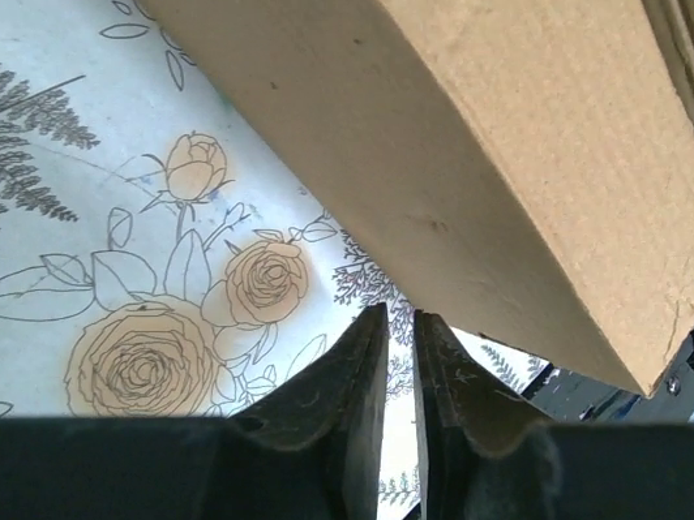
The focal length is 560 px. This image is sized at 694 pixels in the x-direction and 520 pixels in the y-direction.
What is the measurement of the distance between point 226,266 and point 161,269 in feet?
0.059

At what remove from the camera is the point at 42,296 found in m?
0.145

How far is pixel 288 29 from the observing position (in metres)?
0.104

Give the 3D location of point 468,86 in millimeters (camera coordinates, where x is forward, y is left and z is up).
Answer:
(89, -20, 28)

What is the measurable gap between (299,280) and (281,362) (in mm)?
27

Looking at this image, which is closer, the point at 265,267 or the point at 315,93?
the point at 315,93

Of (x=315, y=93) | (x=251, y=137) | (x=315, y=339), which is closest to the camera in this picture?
(x=315, y=93)

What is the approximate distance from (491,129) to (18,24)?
4.37 inches

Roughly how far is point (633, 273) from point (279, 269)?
0.334 feet

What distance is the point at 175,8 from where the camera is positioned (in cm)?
13.3

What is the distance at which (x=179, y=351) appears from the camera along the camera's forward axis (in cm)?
16.4

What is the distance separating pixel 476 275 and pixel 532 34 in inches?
2.55

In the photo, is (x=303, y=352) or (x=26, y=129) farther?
(x=303, y=352)

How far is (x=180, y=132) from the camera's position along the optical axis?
0.155 meters

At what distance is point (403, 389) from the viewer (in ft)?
0.688

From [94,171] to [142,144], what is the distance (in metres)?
0.014

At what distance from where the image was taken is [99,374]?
0.505 feet

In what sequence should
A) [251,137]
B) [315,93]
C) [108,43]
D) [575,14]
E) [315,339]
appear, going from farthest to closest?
1. [315,339]
2. [251,137]
3. [108,43]
4. [315,93]
5. [575,14]

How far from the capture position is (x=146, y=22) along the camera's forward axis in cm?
14.7

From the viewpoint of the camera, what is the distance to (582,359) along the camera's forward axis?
138mm

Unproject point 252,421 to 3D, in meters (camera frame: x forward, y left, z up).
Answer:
(0.077, 0.012, -0.022)

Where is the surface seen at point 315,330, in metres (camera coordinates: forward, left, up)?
(0.186, 0.010, -0.023)

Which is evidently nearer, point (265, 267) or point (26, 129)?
point (26, 129)
